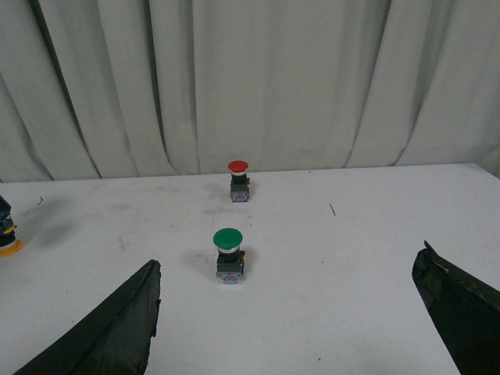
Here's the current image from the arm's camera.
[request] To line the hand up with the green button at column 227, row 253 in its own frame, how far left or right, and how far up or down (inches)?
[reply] 1.5 in left / 7.7 in down
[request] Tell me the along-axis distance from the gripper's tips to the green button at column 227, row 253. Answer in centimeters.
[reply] 22.6 cm
